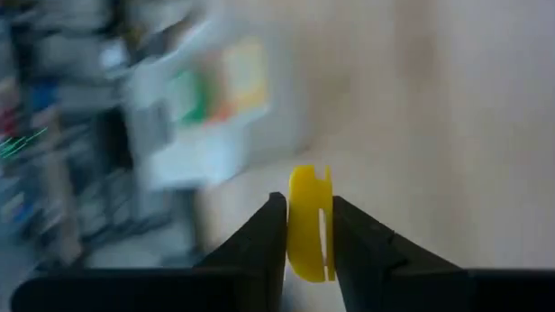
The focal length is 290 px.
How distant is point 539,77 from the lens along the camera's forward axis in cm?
13.8

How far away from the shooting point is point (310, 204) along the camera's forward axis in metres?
0.097

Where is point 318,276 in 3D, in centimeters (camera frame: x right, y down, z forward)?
(1.3, 4.0, 9.5)

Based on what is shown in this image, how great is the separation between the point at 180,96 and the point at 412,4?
0.729 ft

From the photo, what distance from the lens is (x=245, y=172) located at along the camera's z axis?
32.2 cm

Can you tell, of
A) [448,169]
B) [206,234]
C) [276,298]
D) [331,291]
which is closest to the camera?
[276,298]

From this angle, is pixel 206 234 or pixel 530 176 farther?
pixel 206 234

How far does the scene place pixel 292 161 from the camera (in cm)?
26.7

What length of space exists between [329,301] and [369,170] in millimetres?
128

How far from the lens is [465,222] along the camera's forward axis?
169 millimetres

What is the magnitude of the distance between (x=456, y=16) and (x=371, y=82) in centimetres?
6.0

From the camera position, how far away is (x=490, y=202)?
158 millimetres

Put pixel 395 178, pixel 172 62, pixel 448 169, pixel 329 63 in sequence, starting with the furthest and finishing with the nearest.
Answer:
1. pixel 172 62
2. pixel 329 63
3. pixel 395 178
4. pixel 448 169

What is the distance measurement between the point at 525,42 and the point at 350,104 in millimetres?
103

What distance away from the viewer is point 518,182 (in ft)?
0.487

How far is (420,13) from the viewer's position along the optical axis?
17.3 cm

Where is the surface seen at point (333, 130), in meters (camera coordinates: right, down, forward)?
(0.044, -0.020, 0.230)

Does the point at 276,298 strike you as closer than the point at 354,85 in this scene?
Yes

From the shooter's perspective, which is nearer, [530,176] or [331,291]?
[530,176]

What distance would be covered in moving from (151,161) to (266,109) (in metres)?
0.191

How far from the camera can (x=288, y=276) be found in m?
0.291

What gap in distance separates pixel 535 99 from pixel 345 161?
0.386ft

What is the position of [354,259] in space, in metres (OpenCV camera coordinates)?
(0.020, 0.027, 0.076)
